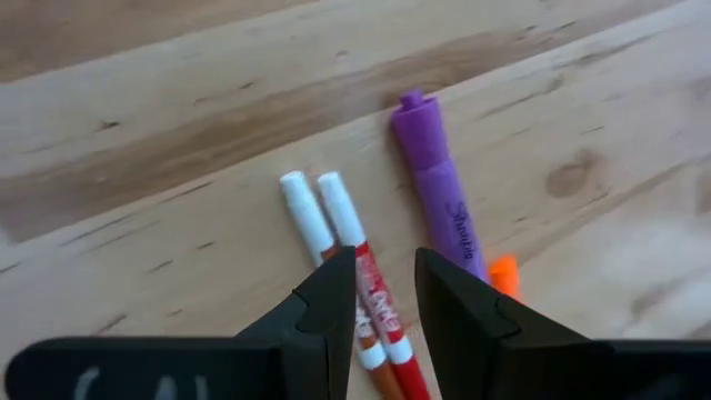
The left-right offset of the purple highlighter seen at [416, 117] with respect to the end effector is twelve millimetres to the right.
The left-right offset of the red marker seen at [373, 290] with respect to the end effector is four millimetres to the left.
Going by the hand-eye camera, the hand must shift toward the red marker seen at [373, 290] down.
